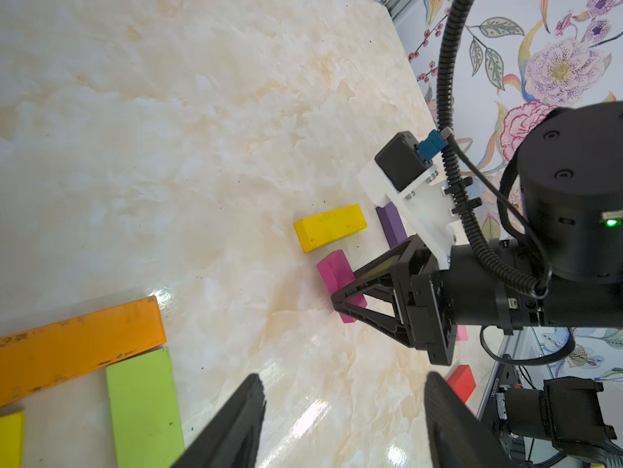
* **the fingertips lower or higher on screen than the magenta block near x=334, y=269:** Lower.
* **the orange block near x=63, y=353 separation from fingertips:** 0.148 m.
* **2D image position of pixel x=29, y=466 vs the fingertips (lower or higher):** Lower.
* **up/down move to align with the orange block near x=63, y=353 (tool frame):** Down by 0.023 m.
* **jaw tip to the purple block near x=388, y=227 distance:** 0.282 m.
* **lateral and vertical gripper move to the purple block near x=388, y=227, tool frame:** Right by 0.057 m and down by 0.067 m.
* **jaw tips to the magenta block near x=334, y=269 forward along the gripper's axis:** 0.149 m.
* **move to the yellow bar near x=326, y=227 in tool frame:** Left by 0.020 m, down by 0.031 m and forward by 0.191 m.
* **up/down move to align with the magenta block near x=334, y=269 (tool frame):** Down by 0.051 m.
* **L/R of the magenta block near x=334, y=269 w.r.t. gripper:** Left.
